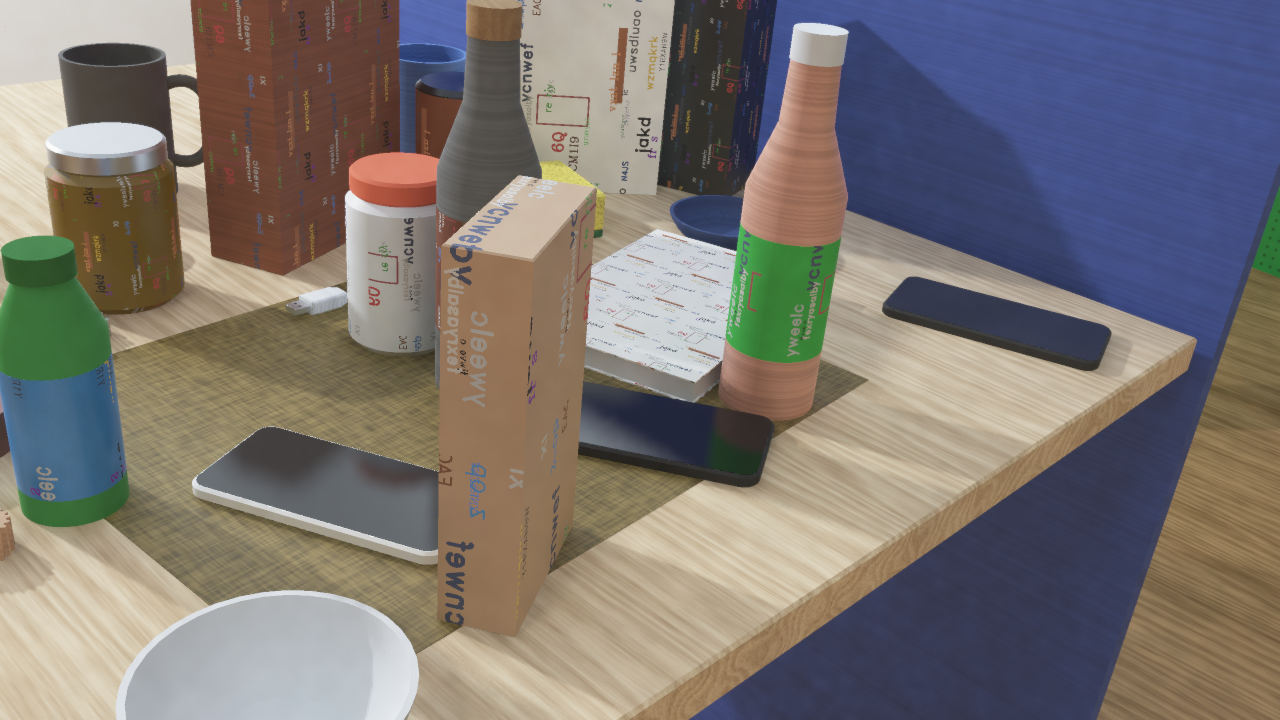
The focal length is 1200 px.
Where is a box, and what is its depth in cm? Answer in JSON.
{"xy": [510, 397], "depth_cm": 48.5}
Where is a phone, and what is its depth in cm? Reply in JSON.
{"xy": [673, 435], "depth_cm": 69.5}
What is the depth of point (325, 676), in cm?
49.3
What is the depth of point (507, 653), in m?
0.531
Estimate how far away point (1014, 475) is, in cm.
73.1
